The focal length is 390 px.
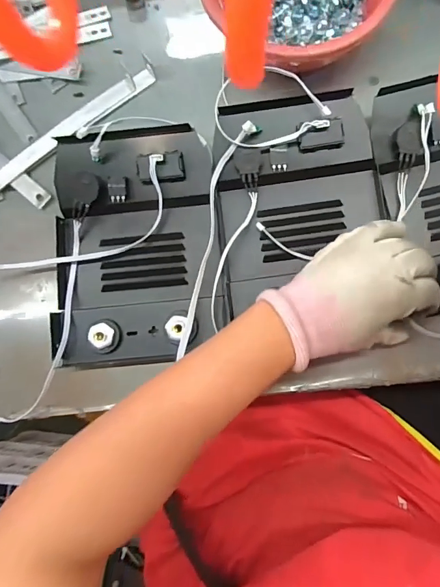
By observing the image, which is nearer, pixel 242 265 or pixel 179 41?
pixel 242 265

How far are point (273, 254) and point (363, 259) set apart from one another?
103mm

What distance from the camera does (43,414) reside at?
40.2 centimetres

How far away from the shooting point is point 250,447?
481 mm

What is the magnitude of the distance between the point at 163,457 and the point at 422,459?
1.013 feet

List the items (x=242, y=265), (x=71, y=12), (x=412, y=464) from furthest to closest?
(x=412, y=464), (x=242, y=265), (x=71, y=12)

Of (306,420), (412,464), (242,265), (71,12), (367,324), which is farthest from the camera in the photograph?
(306,420)

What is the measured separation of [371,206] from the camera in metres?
0.35

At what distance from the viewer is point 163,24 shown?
16.77 inches

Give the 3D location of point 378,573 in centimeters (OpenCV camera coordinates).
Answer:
(11.3, 19.2, 27.4)

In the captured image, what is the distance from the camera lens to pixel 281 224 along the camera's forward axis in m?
0.37

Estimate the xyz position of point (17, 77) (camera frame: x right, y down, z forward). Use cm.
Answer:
(-20.9, -23.4, 43.6)

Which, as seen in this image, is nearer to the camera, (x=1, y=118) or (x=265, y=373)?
(x=265, y=373)

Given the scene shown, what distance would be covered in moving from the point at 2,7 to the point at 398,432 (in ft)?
1.60

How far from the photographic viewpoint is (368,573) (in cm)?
27.7

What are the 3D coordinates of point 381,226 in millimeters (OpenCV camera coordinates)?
(137, -57, 305)

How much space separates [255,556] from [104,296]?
0.937ft

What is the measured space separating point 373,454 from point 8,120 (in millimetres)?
535

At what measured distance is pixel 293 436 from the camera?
48.1 centimetres

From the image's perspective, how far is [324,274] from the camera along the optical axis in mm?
289

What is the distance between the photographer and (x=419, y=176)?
0.33m

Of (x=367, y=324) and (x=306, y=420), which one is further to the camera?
(x=306, y=420)

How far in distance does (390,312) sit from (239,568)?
11.51 inches
